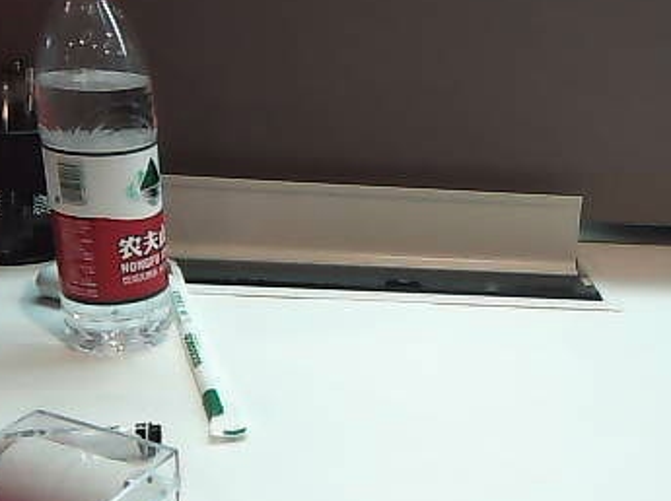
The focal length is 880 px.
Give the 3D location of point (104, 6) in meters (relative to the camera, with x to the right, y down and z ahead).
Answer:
(-0.118, -0.125, 0.483)

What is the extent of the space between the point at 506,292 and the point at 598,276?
88 mm

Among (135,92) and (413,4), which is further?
(413,4)

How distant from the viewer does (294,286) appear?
65.5 cm

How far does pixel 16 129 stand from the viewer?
67.9 cm

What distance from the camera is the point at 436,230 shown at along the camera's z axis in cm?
72.0

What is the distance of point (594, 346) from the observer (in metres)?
0.569

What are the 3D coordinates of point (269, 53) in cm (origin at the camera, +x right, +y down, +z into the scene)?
(-4.9, -15.0, 69.8)

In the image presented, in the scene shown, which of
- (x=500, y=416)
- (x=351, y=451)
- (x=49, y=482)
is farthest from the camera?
(x=500, y=416)

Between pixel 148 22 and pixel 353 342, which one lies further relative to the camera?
pixel 148 22

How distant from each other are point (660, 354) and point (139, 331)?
1.083 feet

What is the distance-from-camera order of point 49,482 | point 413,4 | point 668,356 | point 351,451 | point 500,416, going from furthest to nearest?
point 413,4
point 668,356
point 500,416
point 351,451
point 49,482

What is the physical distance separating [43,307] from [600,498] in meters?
0.386

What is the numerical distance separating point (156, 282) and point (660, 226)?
44.4cm

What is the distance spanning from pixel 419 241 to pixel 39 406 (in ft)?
1.122

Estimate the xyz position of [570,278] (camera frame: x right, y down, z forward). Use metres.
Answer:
(0.186, 0.022, 0.684)

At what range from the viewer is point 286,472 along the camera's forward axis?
1.386 ft

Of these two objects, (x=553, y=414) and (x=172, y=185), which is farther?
(x=172, y=185)

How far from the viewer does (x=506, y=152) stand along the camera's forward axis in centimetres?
72.3

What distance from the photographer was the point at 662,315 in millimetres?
619

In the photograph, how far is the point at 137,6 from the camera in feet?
2.258

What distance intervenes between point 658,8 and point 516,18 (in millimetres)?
109

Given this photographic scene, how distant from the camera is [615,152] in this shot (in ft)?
2.363
